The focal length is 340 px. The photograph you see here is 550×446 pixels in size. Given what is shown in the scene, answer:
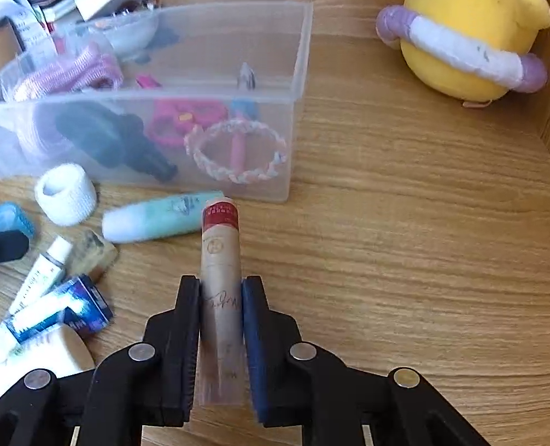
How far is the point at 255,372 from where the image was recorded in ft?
0.258

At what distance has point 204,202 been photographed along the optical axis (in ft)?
0.596

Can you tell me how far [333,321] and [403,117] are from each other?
7.08 inches

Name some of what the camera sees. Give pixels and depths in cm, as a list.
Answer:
- mint green tube (163, 216): 17.5 cm
- red-capped tube (221, 274): 11.9 cm

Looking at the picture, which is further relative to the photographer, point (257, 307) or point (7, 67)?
point (7, 67)

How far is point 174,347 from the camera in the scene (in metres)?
0.081

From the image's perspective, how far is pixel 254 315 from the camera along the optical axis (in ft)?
0.324

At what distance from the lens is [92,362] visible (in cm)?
13.1

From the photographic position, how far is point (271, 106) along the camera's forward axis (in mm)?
144

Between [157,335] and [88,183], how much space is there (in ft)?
0.476

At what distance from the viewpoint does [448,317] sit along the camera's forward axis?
14.8 centimetres

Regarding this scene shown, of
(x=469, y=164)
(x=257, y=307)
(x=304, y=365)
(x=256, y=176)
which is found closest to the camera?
(x=304, y=365)

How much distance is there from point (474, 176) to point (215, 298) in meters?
0.196

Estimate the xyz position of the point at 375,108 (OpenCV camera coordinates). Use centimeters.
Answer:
(8.5, -9.2, 25.8)

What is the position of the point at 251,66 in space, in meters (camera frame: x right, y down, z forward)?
(-0.018, -0.142, 0.284)

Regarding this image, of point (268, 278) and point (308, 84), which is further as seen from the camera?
point (308, 84)

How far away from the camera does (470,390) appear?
12.3 cm

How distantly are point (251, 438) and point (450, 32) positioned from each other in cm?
26.2
